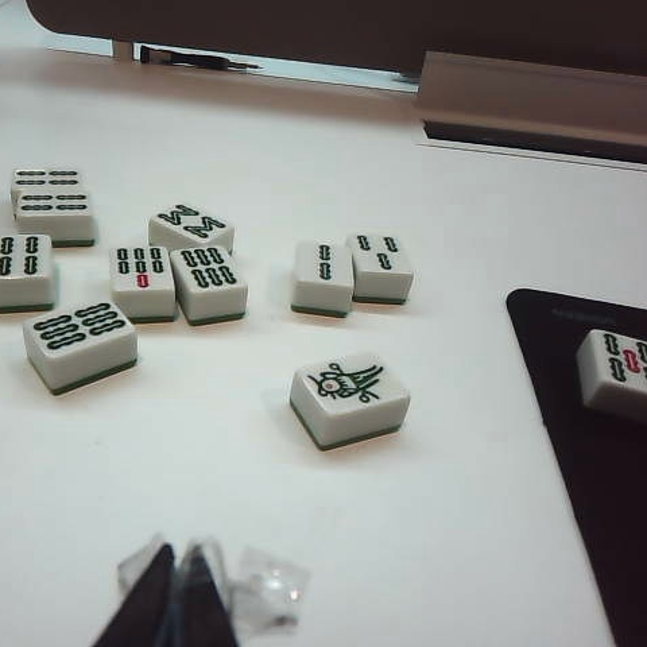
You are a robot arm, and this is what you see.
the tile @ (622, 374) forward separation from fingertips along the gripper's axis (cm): 17.6
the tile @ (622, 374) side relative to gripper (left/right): right
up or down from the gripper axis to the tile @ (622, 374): down
